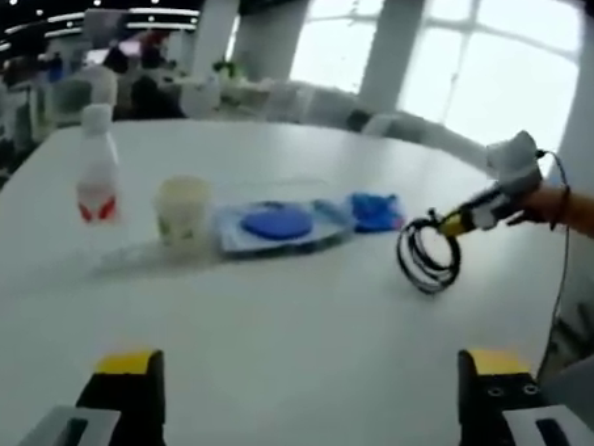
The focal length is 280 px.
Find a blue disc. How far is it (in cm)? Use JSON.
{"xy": [276, 224], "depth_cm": 39.4}
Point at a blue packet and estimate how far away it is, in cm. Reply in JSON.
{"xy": [376, 209], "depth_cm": 50.4}
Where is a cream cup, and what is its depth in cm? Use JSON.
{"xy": [182, 209], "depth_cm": 26.8}
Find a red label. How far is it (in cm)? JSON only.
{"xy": [106, 209], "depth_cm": 22.4}
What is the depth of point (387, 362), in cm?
24.8
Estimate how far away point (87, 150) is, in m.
0.191
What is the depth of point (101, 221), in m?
0.225
